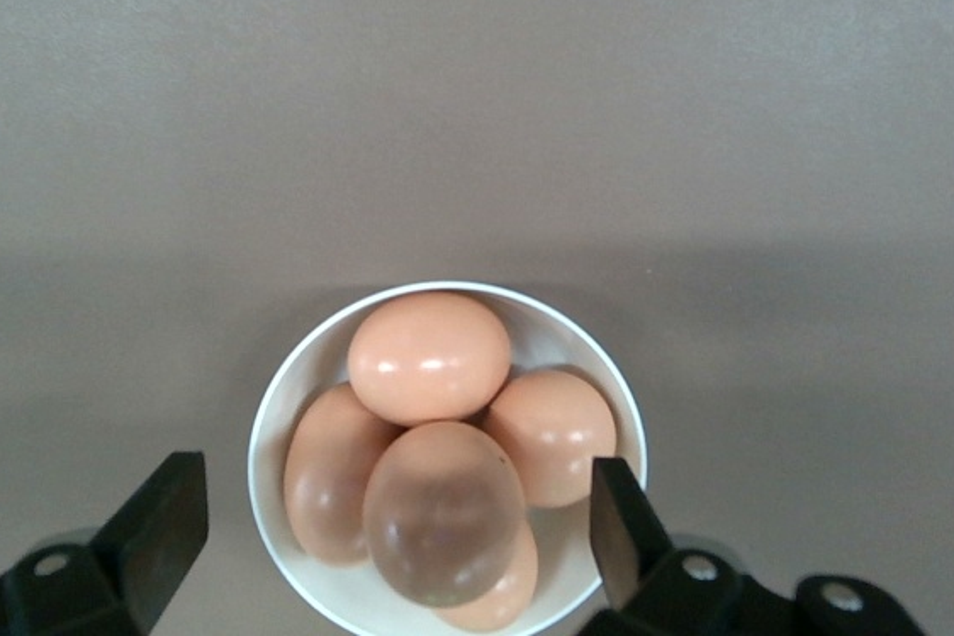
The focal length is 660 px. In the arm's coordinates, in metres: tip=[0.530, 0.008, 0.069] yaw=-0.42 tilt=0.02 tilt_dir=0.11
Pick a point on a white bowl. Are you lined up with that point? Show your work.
White bowl: pixel (353, 597)
Going straight down, the gripper lands at: (406, 445)
Error right in the image: about -0.019 m
Error up in the image: about -0.061 m
Image right, in the arm's axes = (cos(yaw), sin(yaw)) = (cos(-0.42), sin(-0.42)) = (0.913, -0.408)
Image up, in the arm's axes = (-sin(yaw), cos(yaw)) = (0.408, 0.913)
Move = error right * image right + error up * image up = -0.019 * (0.913, -0.408) + (-0.061) * (0.408, 0.913) = (-0.042, -0.048) m
Goal = tip + move = (0.530, 0.008) + (-0.042, -0.048) = (0.488, -0.040) m
Length of the move = sqrt((-0.042)^2 + (-0.048)^2) = 0.064 m
Lined up (within 0.02 m)? 0.064 >= 0.02, so no
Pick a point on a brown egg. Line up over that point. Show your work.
Brown egg: pixel (430, 355)
Going straight down, the gripper lands at: (406, 445)
Error right in the image: about 0.007 m
Error up in the image: about 0.022 m
Image right, in the arm's axes = (cos(yaw), sin(yaw)) = (cos(-0.42), sin(-0.42)) = (0.913, -0.408)
Image up, in the arm's axes = (-sin(yaw), cos(yaw)) = (0.408, 0.913)
Move = error right * image right + error up * image up = 0.007 * (0.913, -0.408) + 0.022 * (0.408, 0.913) = (0.015, 0.017) m
Goal = tip + move = (0.530, 0.008) + (0.015, 0.017) = (0.545, 0.025) m
Length of the move = sqrt(0.015^2 + 0.017^2) = 0.023 m
Already lined up (within 0.02 m)? 0.023 >= 0.02, so no
